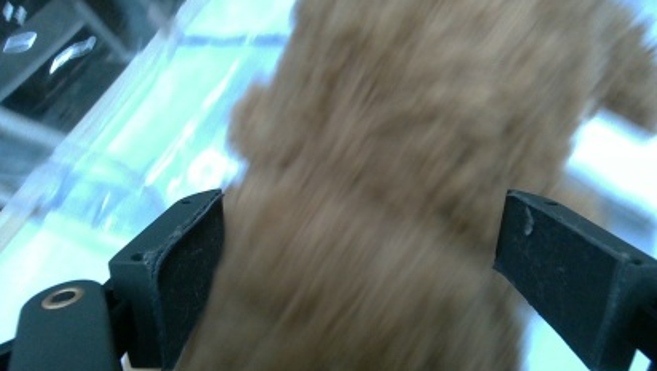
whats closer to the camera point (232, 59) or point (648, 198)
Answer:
Point (648, 198)
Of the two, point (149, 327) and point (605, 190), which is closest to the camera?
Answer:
Point (149, 327)
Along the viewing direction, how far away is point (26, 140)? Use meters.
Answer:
0.361m
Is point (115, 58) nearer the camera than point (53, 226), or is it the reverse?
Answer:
Point (53, 226)
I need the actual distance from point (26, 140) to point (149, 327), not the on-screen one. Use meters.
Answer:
0.415m
